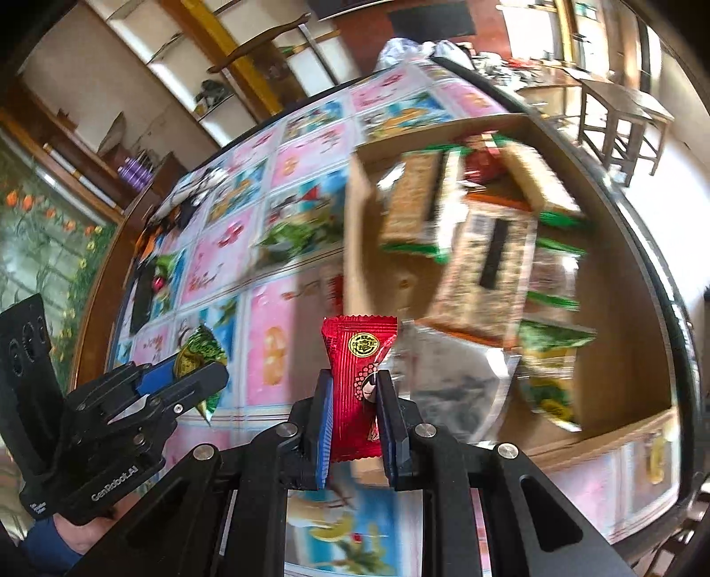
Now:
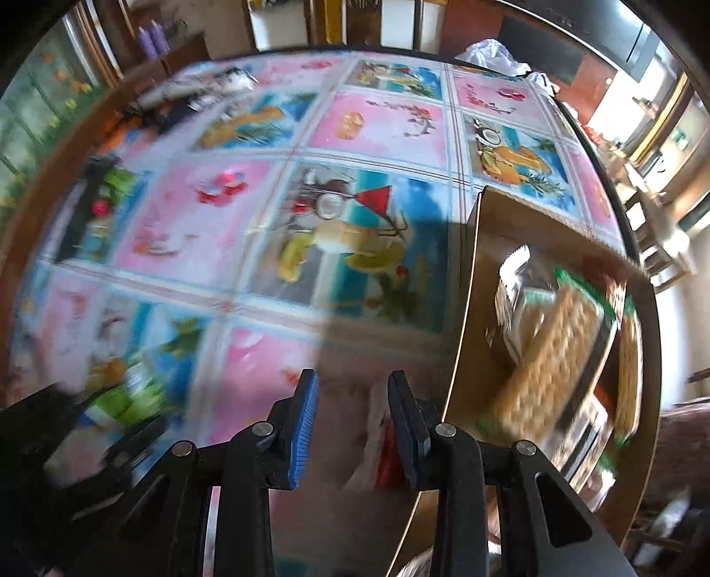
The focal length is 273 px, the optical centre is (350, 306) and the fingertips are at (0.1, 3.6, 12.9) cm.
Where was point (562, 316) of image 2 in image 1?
[408, 170]
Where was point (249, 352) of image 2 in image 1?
[262, 296]
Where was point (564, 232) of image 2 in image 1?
[420, 136]
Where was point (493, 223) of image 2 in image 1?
[376, 164]
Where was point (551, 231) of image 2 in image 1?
[415, 141]
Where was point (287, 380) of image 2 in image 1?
[284, 298]
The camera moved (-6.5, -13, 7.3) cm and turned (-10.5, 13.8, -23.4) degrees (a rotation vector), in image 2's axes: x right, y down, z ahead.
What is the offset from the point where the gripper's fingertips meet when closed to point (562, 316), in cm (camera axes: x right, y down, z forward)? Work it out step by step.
Match in image 1: (408, 170)
Lens distortion: too large to triangulate
Depth by eye ~ 11.1 cm
Right of the camera ~ 11.1 cm
Down from the camera ~ 0.5 cm
From the fingertips = (right, down, depth) - fingertips = (11.1, 0.5, 11.1) - (0.1, 3.6, 12.9) = (11.0, -3.1, -1.8) cm
Would closing now pinch that exact spot? no
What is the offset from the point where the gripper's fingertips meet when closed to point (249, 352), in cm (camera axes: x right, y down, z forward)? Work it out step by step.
Match in image 1: (262, 296)
Lens distortion: small
Corrected for the turn = (262, 296) rotated by (10.5, -13.8, 23.4) degrees = (203, 187)
Parallax in y = 187 - 352 = -165 px
Pixels from centre = 187 - 306 = -119 px
Depth = (focal length * move down - pixels from centre * move ahead) / parallax = (273 * (-13) - (-119) * 7.3) / (-165) = (-3549 - (-868.7)) / (-165) = -2680.3 / (-165) = 16.2 cm
Right of the camera ~ -6.3 cm
Down from the camera ~ 2.9 cm
From the fingertips = (right, down, depth) - fingertips = (-6.3, 2.9, 16.2) - (0.1, 3.6, 12.9) = (-6.4, -0.7, 3.3) cm
Would closing now pinch that exact spot? no
